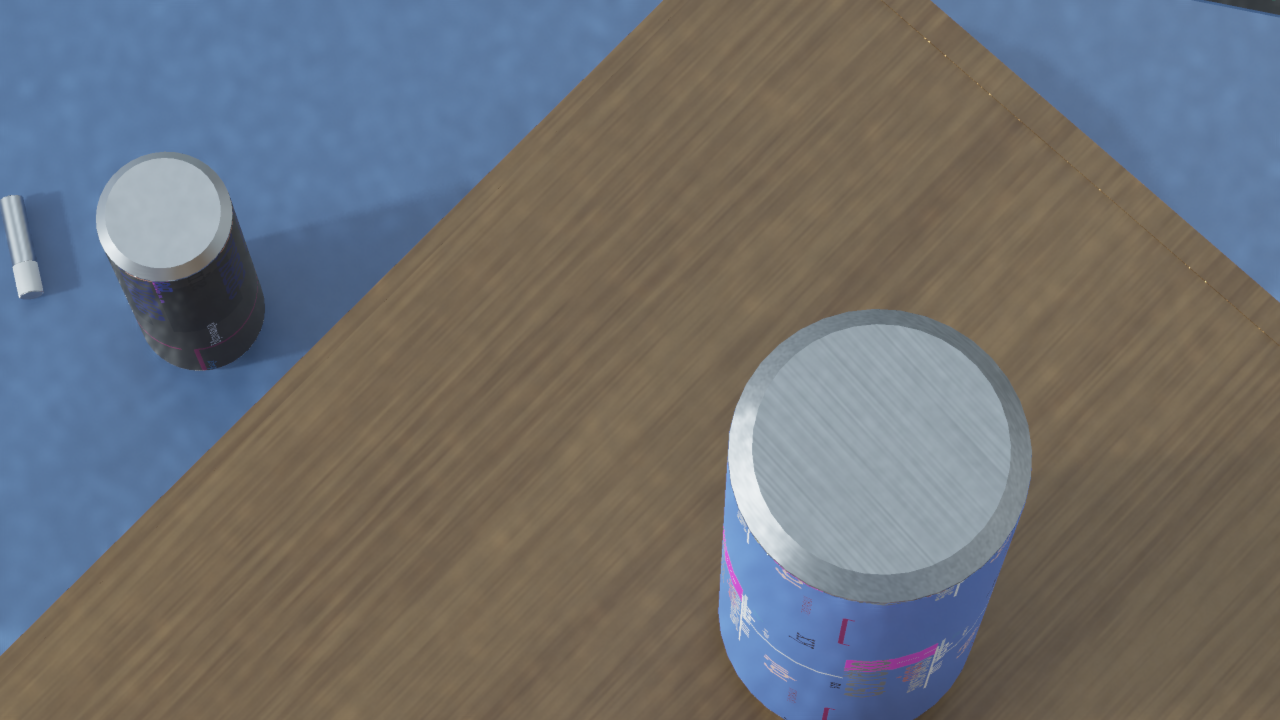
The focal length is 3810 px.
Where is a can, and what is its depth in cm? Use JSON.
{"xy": [181, 260], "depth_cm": 147.1}
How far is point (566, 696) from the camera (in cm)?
78.5
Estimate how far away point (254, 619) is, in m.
0.790
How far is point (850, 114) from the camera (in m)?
0.820
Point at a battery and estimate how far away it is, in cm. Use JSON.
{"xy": [21, 247], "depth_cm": 160.3}
